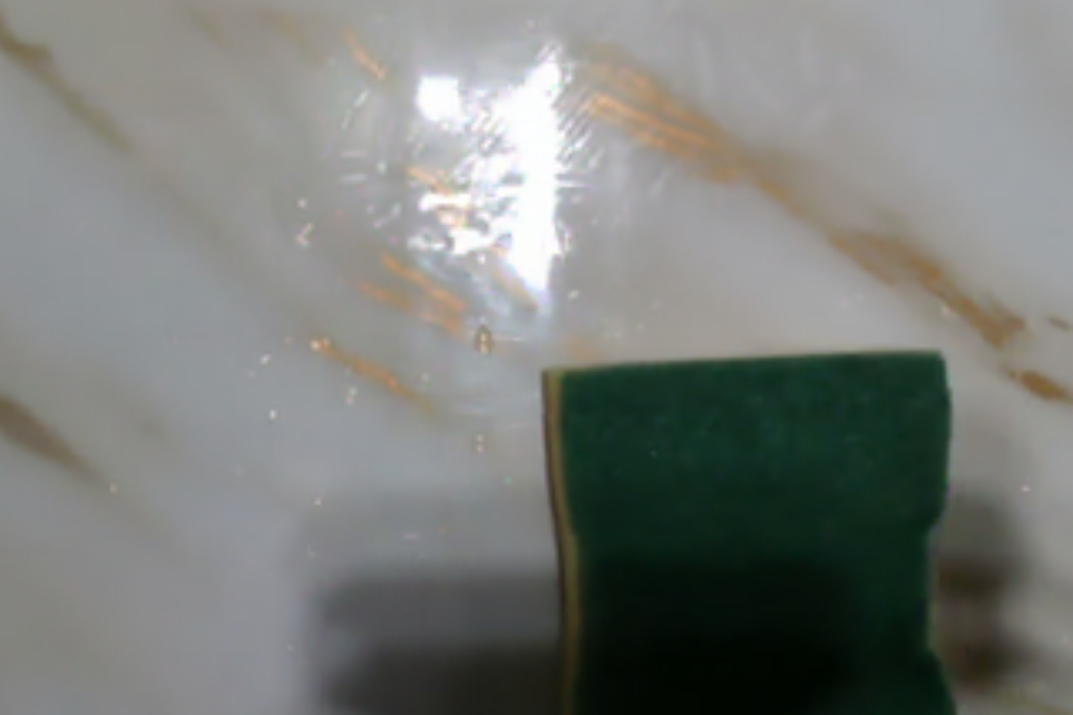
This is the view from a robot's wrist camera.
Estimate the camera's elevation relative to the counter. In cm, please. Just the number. 30.6
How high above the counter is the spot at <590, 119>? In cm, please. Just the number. 0.0
